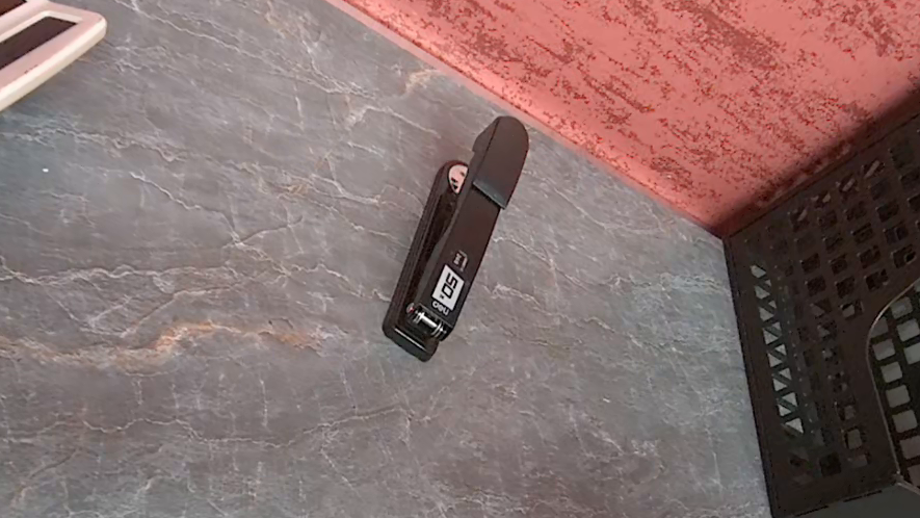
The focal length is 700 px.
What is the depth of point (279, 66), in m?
0.426
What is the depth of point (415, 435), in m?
0.368
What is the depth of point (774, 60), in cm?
52.9
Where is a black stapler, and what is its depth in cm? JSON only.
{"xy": [471, 185], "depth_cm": 39.9}
